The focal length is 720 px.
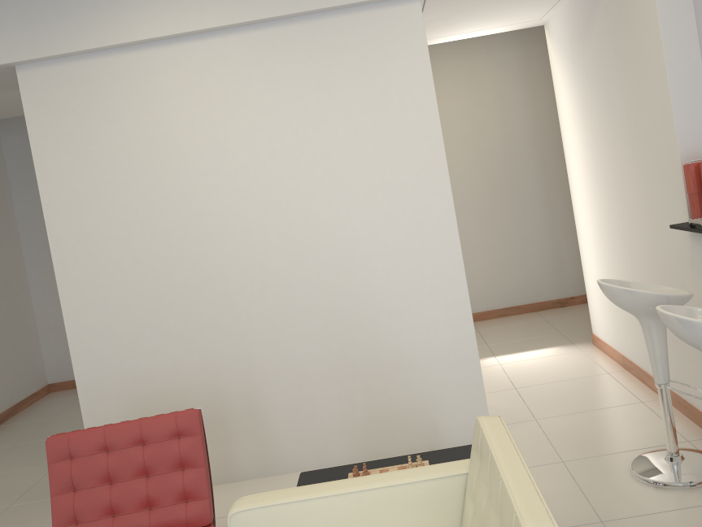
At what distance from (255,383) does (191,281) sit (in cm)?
74

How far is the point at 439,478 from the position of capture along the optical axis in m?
2.35

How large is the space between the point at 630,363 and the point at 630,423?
3.10 feet

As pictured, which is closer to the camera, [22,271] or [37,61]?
[37,61]

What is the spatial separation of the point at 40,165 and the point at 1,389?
145 inches

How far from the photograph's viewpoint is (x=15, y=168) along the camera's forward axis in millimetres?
7930

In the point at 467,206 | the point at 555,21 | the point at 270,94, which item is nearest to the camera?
the point at 270,94

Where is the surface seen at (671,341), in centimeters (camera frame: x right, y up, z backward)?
(195, -48, -437)

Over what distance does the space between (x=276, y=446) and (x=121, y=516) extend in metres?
1.40

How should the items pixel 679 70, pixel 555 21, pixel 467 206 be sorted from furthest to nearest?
pixel 467 206
pixel 555 21
pixel 679 70

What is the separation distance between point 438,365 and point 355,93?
5.72 ft

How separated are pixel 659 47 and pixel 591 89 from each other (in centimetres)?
126

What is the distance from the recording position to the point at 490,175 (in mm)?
7726

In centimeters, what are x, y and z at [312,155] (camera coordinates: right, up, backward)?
(-23, 66, -436)

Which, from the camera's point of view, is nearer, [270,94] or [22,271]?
[270,94]

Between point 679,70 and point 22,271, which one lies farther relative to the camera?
point 22,271

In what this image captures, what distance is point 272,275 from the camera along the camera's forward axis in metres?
4.46

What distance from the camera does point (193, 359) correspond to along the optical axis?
4.54 meters

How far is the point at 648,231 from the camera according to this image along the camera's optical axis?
4392 mm

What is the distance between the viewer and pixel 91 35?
167 inches

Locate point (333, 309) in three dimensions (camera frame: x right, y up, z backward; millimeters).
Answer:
(-104, -281, -4467)

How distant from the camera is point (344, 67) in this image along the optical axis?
4.29 metres

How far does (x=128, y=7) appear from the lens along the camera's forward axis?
4219 mm
